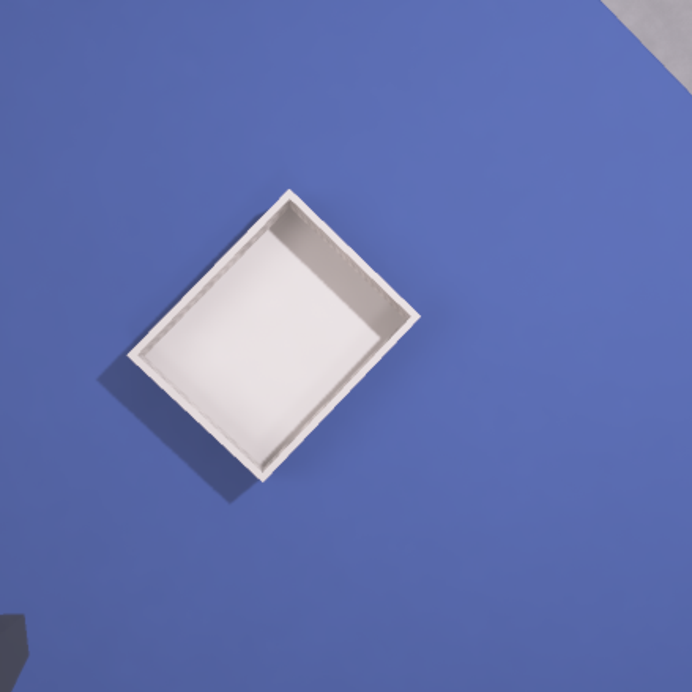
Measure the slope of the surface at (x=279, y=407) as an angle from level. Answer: ~0 deg
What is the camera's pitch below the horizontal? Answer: ~86 deg
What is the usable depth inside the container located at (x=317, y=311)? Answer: ~1 inch
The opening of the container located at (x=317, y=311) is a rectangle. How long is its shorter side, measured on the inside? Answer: ~3 inches
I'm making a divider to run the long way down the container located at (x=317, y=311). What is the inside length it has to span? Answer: ~4 inches
